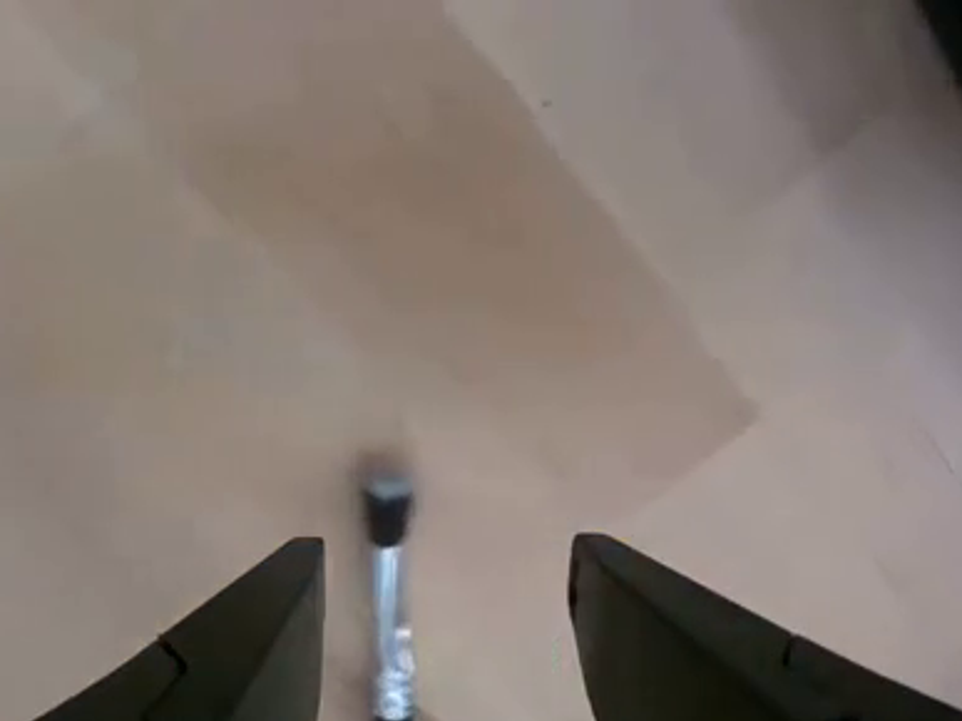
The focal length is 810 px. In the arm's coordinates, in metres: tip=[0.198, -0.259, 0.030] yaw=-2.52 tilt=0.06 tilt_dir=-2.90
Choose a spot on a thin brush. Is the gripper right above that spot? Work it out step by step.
Thin brush: pixel (389, 652)
Going straight down, the gripper lands at: (433, 458)
Gap right in the image ≈ -0.008 m
Gap up in the image ≈ -0.044 m
Image right, in the arm's axes = (cos(yaw), sin(yaw)) = (cos(-2.52), sin(-2.52)) = (-0.813, -0.582)
Image up, in the arm's axes = (-sin(yaw), cos(yaw)) = (0.582, -0.813)
Move = gap right × image right + gap up × image up = -0.008 × (-0.813, -0.582) + (-0.044) × (0.582, -0.813) = (-0.019, 0.040) m
New position = tip + move = (0.198, -0.259) + (-0.019, 0.040) = (0.179, -0.219) m
Length of the move = √((-0.019)² + 0.040²) = 0.044 m
Lined up (within 0.02 m)? 0.044 ≥ 0.02, so no
